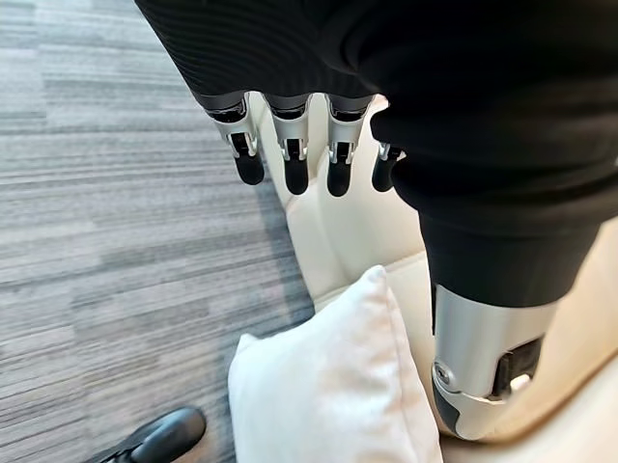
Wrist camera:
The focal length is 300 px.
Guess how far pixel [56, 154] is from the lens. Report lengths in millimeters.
That's 568 millimeters.
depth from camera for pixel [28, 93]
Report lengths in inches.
Around 22.9 inches.
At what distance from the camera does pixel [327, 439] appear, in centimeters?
Close to 30.3 centimeters.
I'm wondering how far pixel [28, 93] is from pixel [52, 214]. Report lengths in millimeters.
Just about 267 millimeters.
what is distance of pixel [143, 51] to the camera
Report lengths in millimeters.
Looks like 712 millimeters.
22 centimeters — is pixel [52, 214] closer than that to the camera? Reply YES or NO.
NO
